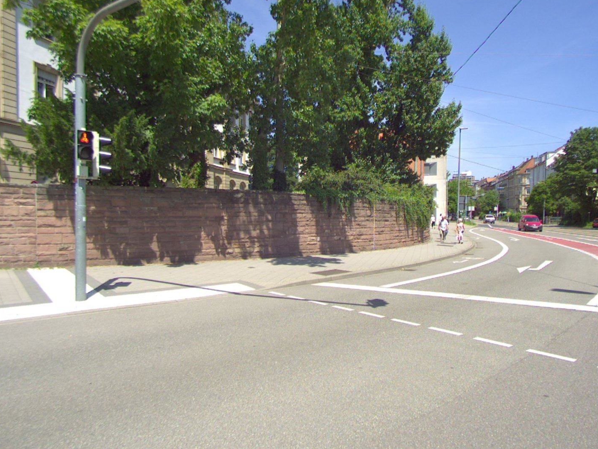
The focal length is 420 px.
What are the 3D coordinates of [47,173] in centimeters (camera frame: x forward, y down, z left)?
(1203, -142, 724)

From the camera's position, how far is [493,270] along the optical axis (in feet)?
42.6

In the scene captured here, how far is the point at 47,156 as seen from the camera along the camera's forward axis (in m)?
12.0

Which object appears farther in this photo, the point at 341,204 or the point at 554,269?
the point at 341,204

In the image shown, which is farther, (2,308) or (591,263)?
(591,263)

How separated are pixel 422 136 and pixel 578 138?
2027 inches

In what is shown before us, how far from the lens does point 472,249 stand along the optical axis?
21792mm

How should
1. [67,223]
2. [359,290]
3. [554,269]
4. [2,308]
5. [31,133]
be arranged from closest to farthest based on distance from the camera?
[2,308], [359,290], [31,133], [67,223], [554,269]

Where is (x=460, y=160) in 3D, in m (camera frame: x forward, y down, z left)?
(34.13, -4.98, -13.08)

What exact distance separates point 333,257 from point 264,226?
275 centimetres

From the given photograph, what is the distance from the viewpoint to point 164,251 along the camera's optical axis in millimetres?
13286

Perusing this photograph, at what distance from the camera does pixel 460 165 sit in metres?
34.1

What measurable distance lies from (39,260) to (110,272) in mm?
2529

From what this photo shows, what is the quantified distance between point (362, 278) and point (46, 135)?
1006 cm

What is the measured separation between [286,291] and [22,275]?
6717mm

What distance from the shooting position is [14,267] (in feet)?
37.8

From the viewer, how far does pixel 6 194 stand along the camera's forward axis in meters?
11.6

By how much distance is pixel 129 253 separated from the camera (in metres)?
12.8

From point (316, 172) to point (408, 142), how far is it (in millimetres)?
10355

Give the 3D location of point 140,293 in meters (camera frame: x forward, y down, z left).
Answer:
(8.80, 1.39, 3.33)

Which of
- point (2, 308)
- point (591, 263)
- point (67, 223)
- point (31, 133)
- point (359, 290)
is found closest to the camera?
point (2, 308)

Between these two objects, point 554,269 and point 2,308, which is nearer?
point 2,308

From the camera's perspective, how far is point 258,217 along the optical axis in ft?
49.0
